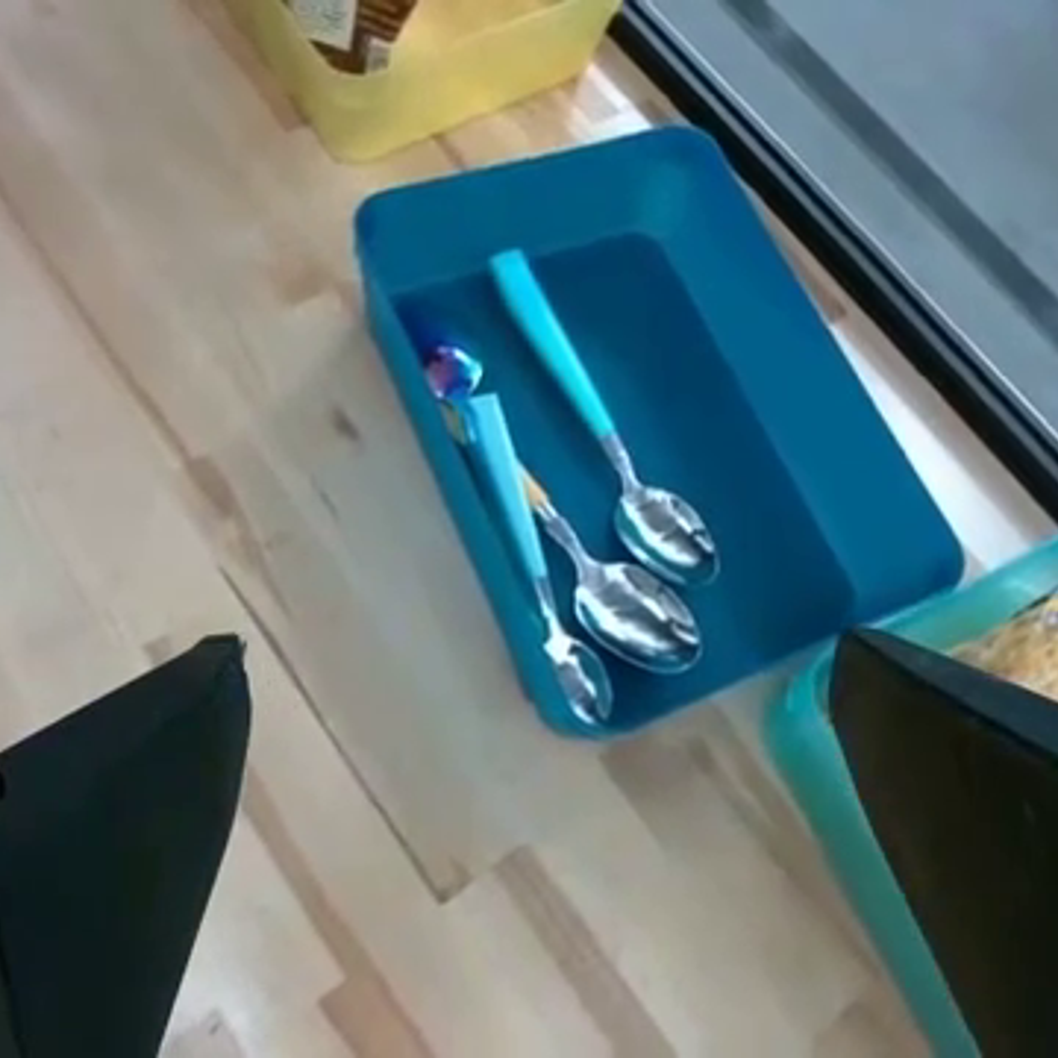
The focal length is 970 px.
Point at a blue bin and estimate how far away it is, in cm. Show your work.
Location: (753, 427)
Endpoints: (533, 160), (764, 668)
Span in pixels = √((764 − 533)² + (668 − 160)²) = 558 px
Real span ≈ 25.9 cm
Depth = focal length × real span ÷ span in pixels = 970 × 25.9 ÷ 558 = 45.0 cm
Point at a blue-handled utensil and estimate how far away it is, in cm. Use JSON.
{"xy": [668, 542], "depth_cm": 42.7}
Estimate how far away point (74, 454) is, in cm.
42.6
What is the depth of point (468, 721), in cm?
40.6
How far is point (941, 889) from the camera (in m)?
0.10
